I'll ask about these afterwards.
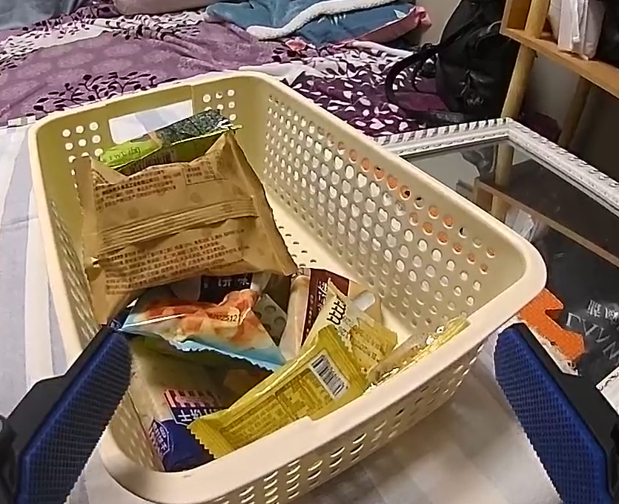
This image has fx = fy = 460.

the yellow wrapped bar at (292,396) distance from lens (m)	0.192
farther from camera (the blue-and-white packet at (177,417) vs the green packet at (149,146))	green packet
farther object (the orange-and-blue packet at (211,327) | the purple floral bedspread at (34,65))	purple floral bedspread
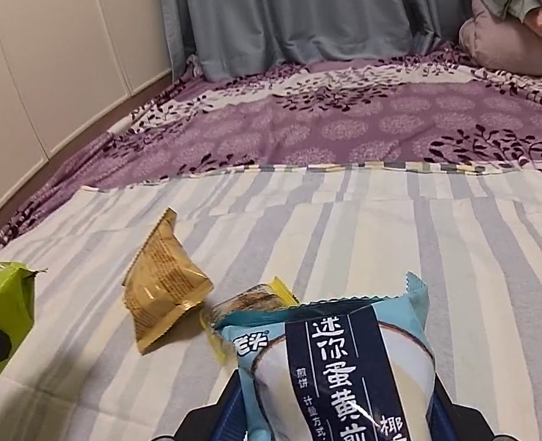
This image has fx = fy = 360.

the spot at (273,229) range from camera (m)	0.363
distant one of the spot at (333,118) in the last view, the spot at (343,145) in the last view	spot at (333,118) in the last view
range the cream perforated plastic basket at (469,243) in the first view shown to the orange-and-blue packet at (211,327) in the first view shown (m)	0.132
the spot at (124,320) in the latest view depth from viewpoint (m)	0.295
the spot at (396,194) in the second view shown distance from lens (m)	0.475
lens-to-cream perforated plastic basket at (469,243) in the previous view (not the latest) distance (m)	0.222
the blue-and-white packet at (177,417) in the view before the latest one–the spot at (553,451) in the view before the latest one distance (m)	0.166
